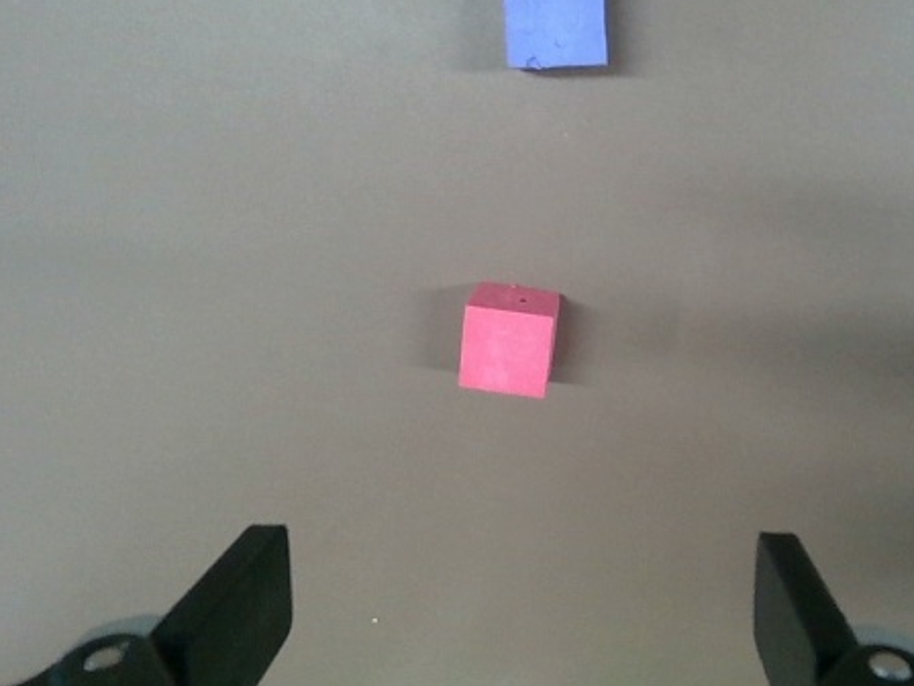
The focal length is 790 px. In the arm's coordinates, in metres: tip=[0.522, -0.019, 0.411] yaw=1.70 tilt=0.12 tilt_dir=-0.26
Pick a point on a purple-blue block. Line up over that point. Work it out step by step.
Purple-blue block: at (555, 29)
Where the gripper would land: (586, 247)
Offset right in the picture ≈ -0.013 m
Offset up in the picture ≈ 0.145 m
Picture right, in the arm's axes = (cos(yaw), sin(yaw)) = (cos(1.70), sin(1.70)) = (-0.129, 0.992)
Picture up, in the arm's axes = (-sin(yaw), cos(yaw)) = (-0.992, -0.129)
Move = offset right · picture right + offset up · picture up = -0.013 · (-0.129, 0.992) + 0.145 · (-0.992, -0.129) = (-0.142, -0.032) m
New position = tip + move = (0.522, -0.019) + (-0.142, -0.032) = (0.380, -0.051) m
Distance to move = √((-0.142)² + (-0.032)²) = 0.146 m
Lined up already (within 0.02 m)? 0.146 ≥ 0.02, so no
